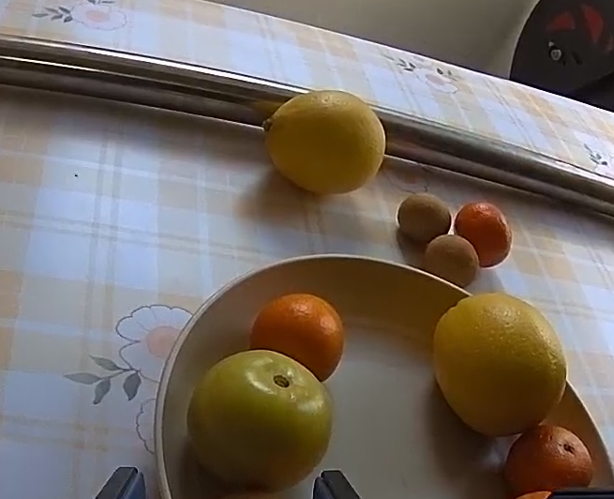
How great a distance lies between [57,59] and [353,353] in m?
0.216

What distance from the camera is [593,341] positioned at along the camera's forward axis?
0.383 metres

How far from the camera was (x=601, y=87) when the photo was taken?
127.8 centimetres

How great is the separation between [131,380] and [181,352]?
3.2 cm

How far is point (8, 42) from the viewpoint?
1.110 feet

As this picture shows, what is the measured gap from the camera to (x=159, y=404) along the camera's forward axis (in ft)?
0.711

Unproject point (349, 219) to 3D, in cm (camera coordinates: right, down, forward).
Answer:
(2.3, -1.6, 37.6)

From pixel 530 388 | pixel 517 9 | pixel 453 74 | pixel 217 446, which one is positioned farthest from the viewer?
pixel 517 9

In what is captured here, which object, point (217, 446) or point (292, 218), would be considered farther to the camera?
point (292, 218)

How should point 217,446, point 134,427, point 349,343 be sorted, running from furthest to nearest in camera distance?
point 349,343, point 134,427, point 217,446

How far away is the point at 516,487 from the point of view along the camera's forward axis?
0.868 ft

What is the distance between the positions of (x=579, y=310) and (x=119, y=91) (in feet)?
0.957

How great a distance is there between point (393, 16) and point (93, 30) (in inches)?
50.50

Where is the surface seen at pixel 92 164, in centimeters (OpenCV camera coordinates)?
(-10.4, -4.3, 33.2)

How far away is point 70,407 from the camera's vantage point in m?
0.236

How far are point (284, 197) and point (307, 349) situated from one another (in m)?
0.131

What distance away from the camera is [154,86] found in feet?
1.205

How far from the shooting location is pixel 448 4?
1.594 m

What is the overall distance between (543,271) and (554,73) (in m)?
1.133

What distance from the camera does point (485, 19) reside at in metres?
1.635

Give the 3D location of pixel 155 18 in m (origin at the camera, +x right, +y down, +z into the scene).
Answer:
(-0.103, -0.165, 0.470)

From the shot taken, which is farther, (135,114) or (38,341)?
(135,114)
